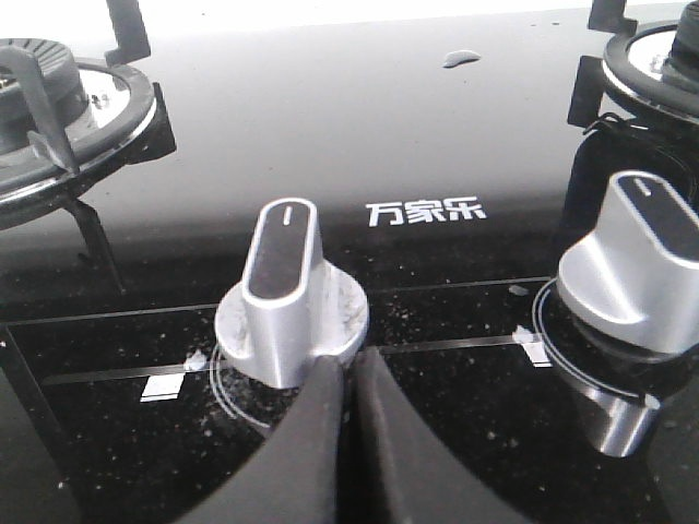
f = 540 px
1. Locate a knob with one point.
(286, 288)
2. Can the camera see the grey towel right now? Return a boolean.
false
